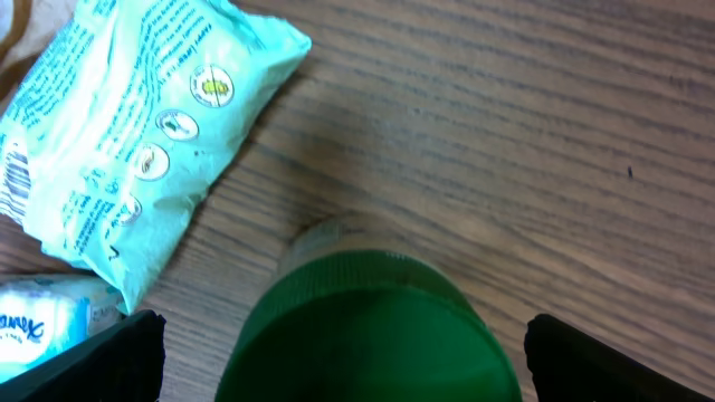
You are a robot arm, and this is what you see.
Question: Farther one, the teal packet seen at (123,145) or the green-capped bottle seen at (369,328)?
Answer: the teal packet

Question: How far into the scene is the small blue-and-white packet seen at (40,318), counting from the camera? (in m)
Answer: 0.126 meters

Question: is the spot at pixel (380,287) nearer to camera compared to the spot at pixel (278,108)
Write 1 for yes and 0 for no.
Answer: 1

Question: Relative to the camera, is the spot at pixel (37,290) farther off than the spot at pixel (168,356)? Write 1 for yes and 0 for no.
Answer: 0

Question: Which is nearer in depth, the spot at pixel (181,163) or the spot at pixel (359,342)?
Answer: the spot at pixel (359,342)

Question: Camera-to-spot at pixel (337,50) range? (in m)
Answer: 0.146 meters

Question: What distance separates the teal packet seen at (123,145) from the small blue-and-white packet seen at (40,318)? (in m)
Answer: 0.068 meters

